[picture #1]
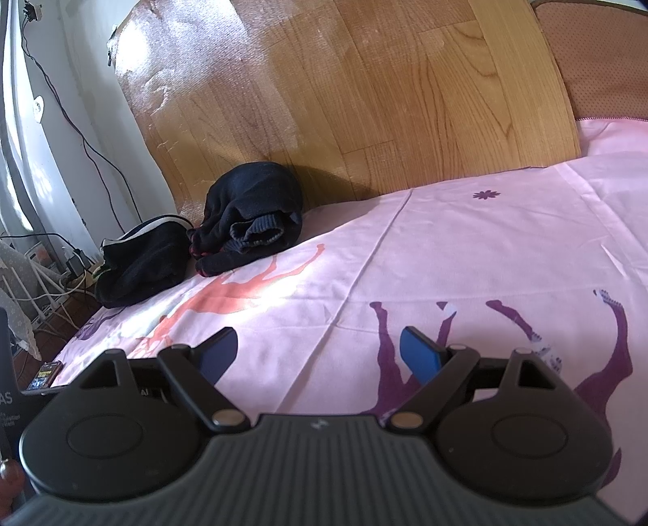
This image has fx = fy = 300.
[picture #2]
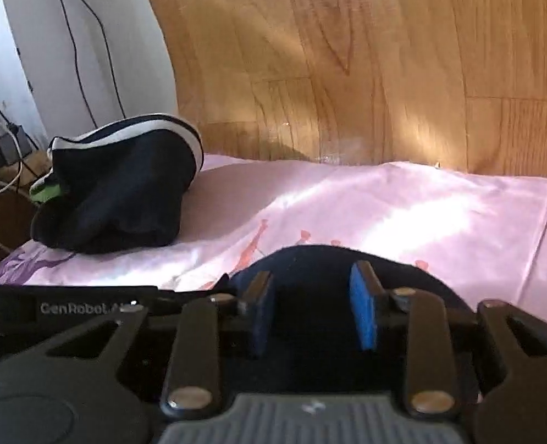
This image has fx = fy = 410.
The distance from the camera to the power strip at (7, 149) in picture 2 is six hundred fourteen millimetres.
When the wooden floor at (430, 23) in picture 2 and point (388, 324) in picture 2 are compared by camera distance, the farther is the wooden floor at (430, 23) in picture 2.
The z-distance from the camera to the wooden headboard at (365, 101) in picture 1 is three hundred thirty-one millimetres.
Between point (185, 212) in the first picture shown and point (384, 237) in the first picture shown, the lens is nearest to point (384, 237) in the first picture shown.
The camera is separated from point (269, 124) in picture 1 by four hundred millimetres.
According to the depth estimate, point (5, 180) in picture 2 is five hundred eighty-nine millimetres from the camera.
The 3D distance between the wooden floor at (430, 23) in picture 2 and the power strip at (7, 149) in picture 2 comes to six hundred ninety-two millimetres.
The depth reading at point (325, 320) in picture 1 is two hundred twelve millimetres.
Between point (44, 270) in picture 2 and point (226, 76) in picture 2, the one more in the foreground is point (44, 270) in picture 2.
